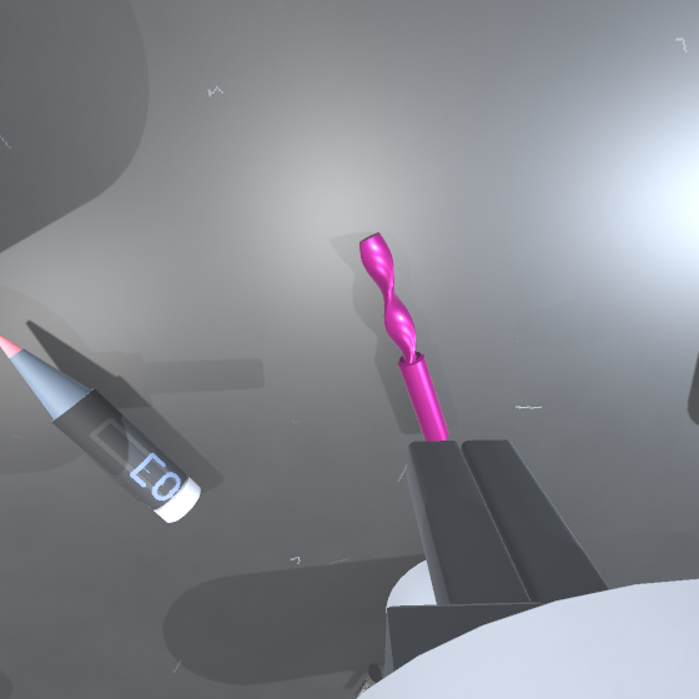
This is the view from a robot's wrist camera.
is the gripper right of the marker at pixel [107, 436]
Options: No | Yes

Yes

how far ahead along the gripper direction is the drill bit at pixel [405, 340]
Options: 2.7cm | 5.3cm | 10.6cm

5.3cm

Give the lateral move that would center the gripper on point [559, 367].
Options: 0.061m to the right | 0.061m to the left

0.061m to the right

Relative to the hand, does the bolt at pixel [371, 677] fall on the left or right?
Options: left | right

left

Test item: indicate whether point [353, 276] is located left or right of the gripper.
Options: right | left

left

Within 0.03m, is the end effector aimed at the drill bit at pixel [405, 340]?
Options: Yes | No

Yes

